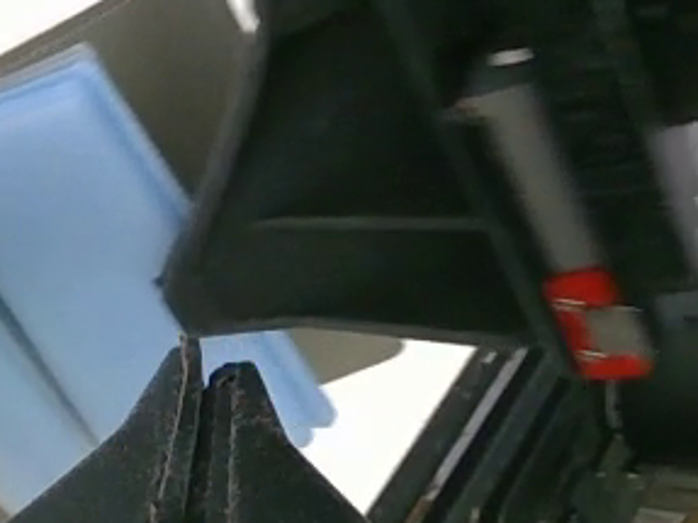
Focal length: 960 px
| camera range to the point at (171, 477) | 9.4cm |
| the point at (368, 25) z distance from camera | 13.1cm |
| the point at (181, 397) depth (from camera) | 12.2cm |
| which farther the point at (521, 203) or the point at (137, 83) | the point at (137, 83) |
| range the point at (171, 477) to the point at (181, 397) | 2.9cm |
